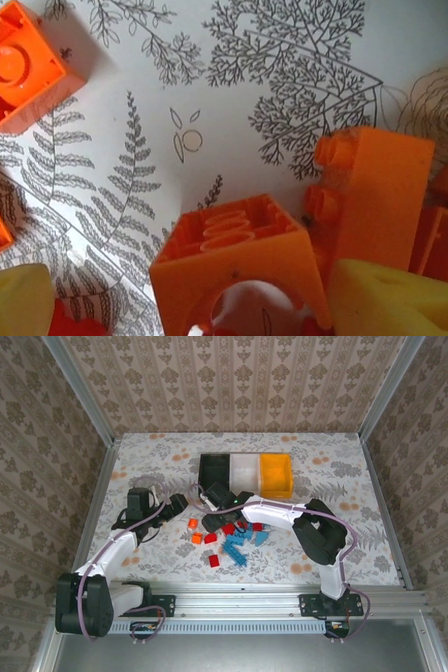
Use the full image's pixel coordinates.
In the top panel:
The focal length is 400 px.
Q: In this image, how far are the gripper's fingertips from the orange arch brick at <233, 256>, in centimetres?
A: 2.2cm.
